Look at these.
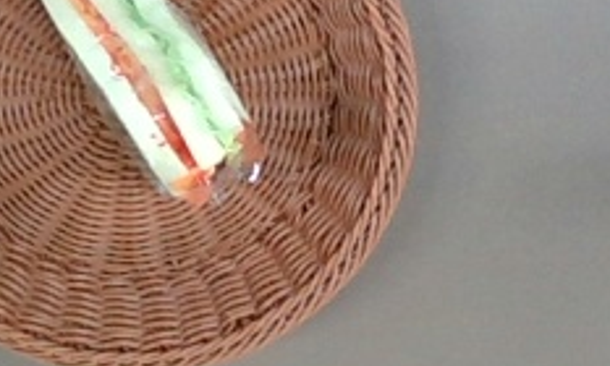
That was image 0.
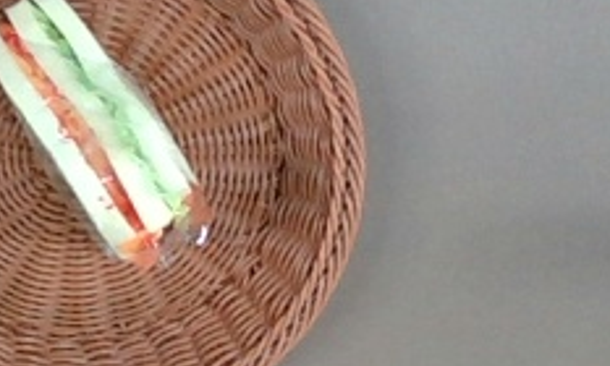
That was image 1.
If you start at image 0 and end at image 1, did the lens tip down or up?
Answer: Up.
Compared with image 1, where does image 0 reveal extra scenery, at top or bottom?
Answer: Bottom.
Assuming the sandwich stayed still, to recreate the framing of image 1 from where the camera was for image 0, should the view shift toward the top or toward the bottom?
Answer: Toward the top.
